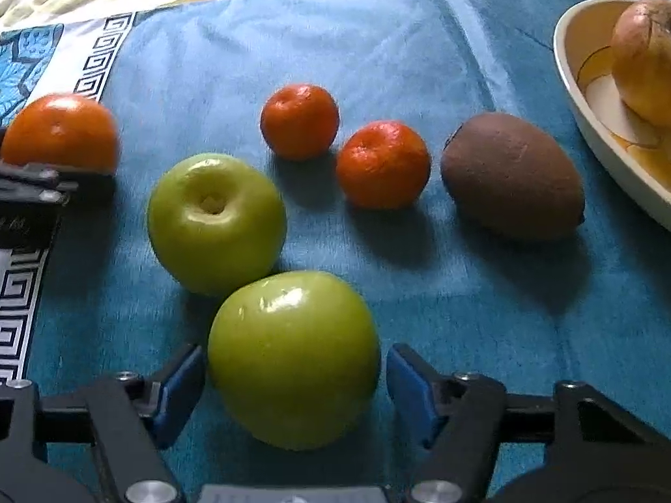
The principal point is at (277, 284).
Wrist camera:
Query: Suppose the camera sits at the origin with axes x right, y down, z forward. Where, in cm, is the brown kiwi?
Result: (8.5, -2.4, 17.6)
